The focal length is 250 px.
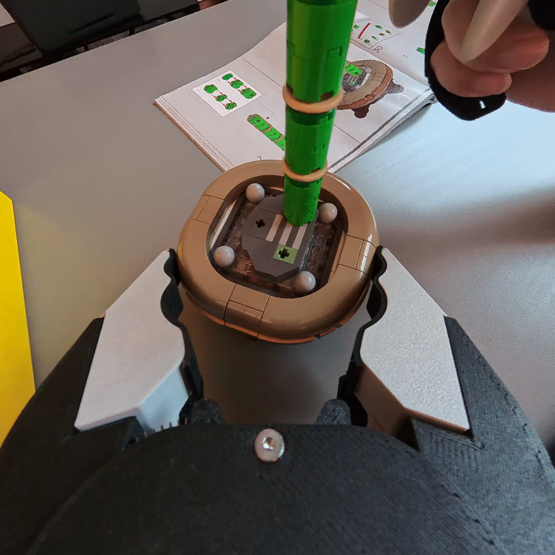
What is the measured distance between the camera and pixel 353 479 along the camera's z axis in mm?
47

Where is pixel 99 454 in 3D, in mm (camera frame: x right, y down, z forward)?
(-37, 36, 54)

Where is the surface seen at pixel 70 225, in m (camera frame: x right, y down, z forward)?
(-0.156, -0.040, 0.189)

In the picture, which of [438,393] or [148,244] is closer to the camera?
[438,393]

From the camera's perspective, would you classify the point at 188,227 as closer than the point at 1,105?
Yes

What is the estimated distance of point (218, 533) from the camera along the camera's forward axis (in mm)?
41

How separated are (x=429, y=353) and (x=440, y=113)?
25.2cm

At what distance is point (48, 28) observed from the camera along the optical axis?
255mm

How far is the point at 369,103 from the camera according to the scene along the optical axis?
22.0cm

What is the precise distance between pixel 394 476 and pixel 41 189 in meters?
0.284

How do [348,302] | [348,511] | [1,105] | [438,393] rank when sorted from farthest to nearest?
[1,105]
[348,302]
[438,393]
[348,511]

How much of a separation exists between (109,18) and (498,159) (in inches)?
17.04

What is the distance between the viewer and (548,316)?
158mm

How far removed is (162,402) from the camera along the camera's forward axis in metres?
0.067

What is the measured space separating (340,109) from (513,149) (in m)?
0.148

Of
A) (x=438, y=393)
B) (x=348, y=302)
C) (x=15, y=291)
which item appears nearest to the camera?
(x=438, y=393)

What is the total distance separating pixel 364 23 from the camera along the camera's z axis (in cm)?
27.2

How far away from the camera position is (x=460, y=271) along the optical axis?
0.170 meters

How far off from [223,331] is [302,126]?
12.2 centimetres

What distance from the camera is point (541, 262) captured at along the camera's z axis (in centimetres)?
17.1

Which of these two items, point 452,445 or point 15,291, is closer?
point 452,445

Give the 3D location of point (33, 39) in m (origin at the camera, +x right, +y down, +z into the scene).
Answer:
(-0.256, -0.250, 0.254)

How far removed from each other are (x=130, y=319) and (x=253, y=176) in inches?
3.64
